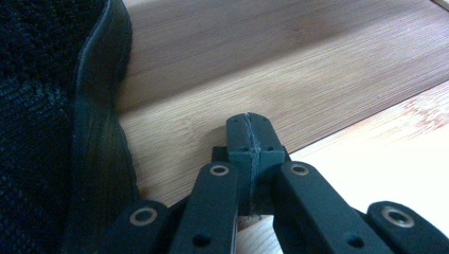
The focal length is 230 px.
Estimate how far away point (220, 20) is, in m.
0.16
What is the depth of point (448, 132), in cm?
11.8
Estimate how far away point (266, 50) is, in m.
0.15
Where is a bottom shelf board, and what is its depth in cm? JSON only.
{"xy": [265, 68], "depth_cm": 14.0}
